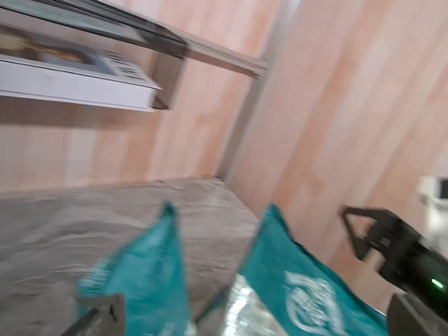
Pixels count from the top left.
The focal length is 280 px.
[request] Up-down offset from the TCP line to the teal fertilizer bag at pixel (300, 307), per the wrist camera? Use a full sentence.
[reply] Aligning the fingers with the teal fertilizer bag at pixel (300, 307), as seen in the wrist camera, takes a vertical move of 19.5cm down.
[request] In the approach direction, what's the distance between the fingertips and the teal fertilizer bag at pixel (300, 307)? Use a full sentence.
[reply] The gripper's remaining advance to be level with the teal fertilizer bag at pixel (300, 307) is 13.6cm.
[request] Is the teal fertilizer bag at pixel (300, 307) right of the gripper or left of it? Use a full sentence.
[reply] With the gripper as reference, the teal fertilizer bag at pixel (300, 307) sits to the right.
